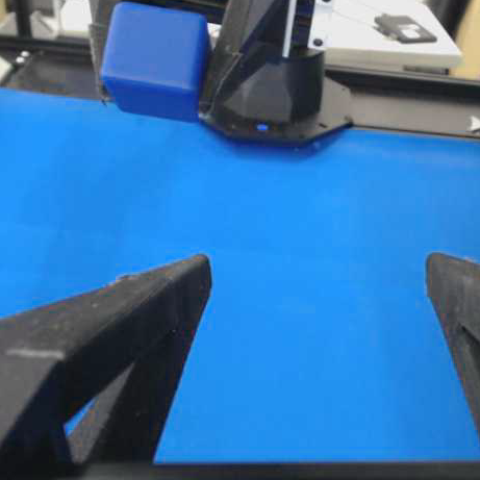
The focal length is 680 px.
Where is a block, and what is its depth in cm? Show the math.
Position in the image: (156, 46)
Opposite edges: (145, 113), (163, 9)
Size in the image = √((163 − 145)² + (113 − 9)²) = 106 px
True size ≈ 4.5 cm
Depth = focal length × true size / size in the image = 680 × 4.5 / 106 = 28.9 cm
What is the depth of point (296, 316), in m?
0.536
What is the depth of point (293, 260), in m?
0.590
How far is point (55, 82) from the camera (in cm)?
78.7
